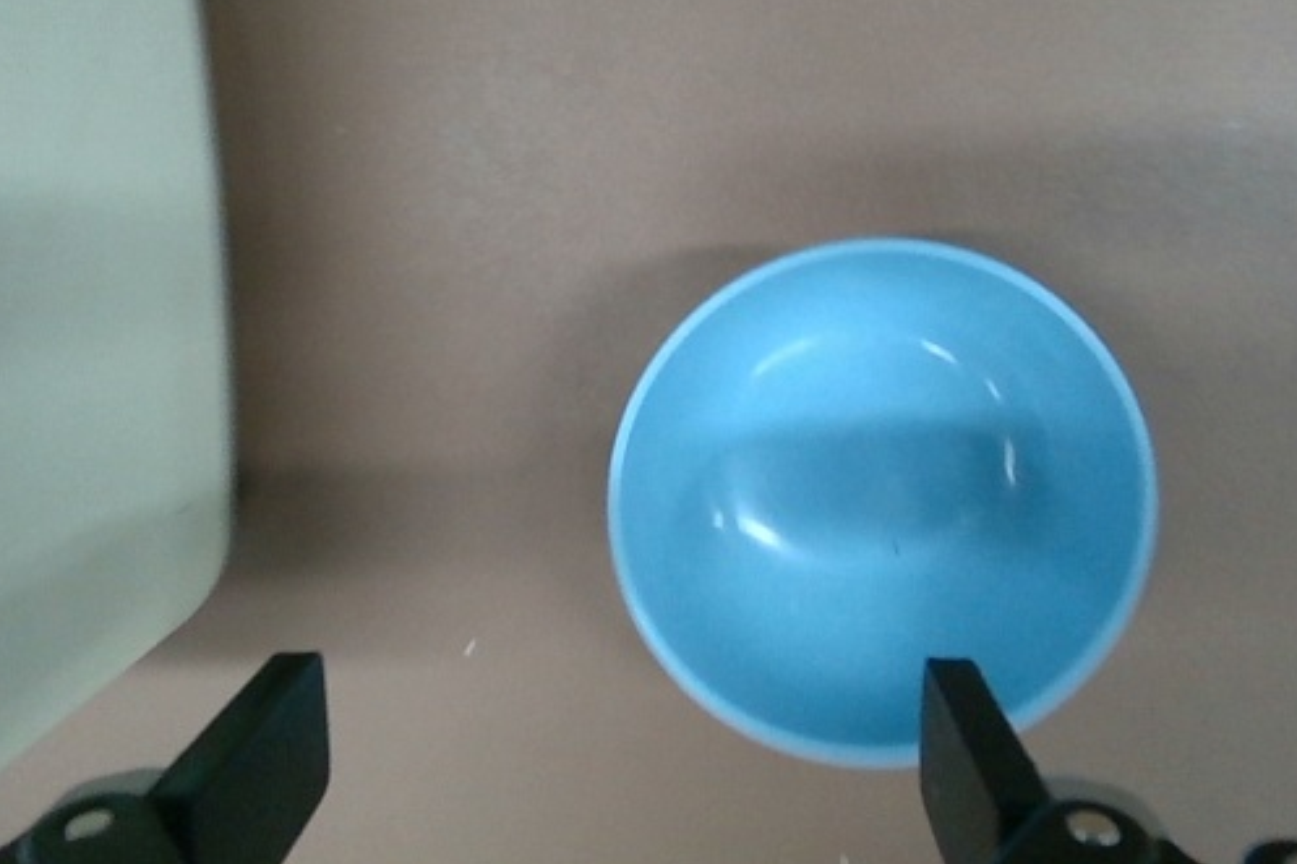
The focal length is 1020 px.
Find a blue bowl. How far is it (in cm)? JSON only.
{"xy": [883, 465], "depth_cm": 29.3}
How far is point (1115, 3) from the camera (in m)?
0.280
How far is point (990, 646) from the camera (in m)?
0.274
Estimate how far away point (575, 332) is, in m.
0.299
